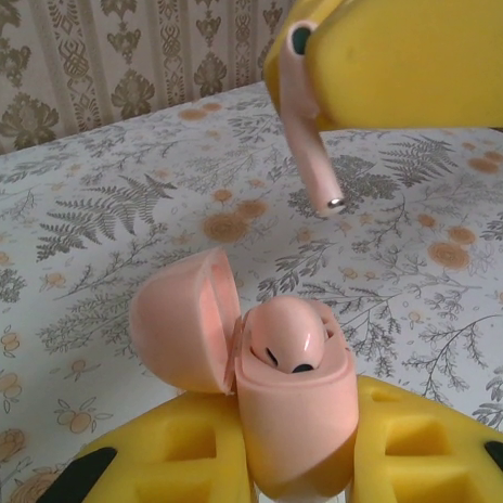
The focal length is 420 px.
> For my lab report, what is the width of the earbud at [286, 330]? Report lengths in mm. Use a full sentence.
The physical width of the earbud at [286, 330] comes out to 13 mm.
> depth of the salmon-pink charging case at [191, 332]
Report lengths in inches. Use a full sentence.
From the lens, the salmon-pink charging case at [191, 332] is about 2.4 in away.
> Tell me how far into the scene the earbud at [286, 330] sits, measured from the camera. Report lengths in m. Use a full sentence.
The earbud at [286, 330] lies at roughly 0.067 m from the camera.
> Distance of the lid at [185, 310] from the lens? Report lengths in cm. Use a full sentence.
The camera is separated from the lid at [185, 310] by 6.3 cm.
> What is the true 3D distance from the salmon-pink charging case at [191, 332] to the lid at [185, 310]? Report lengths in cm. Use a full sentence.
The actual distance between the salmon-pink charging case at [191, 332] and the lid at [185, 310] is close to 0.3 cm.
